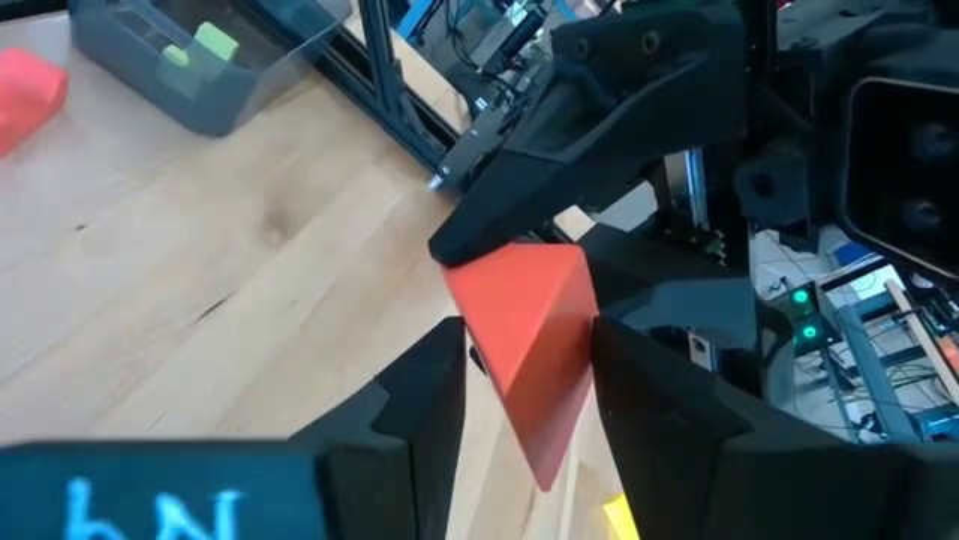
Q1. Which way would a fan aimed from the red block located at (35,80) at the yellow block located at (615,516) push the air, left or right as seen by the camera?
a) right
b) left
A1. a)

Q2. Hit the red block located at (35,80) from its right side, as seen in the image: would it move toward the picture's middle?
a) yes
b) no
A2. b)

Q3. With scissors working up from the picture's bottom, which of the yellow block located at (615,516) or the red block located at (35,80) do they reach first?
a) the red block
b) the yellow block
A3. b)

Q4. Would a line sliding down from the top of the photo reach the yellow block located at (615,516) before the red block located at (35,80)?
a) no
b) yes
A4. a)

Q5. If the grey bin located at (212,92) were dragged vertically to the bottom of the photo, would the bottom-right quarter contain it?
a) yes
b) no
A5. b)

Q6. A laser rangefinder at the camera fires one pulse that strikes both the red block located at (35,80) and the yellow block located at (615,516). Does the reflection off the red block located at (35,80) come back later?
a) yes
b) no
A6. b)

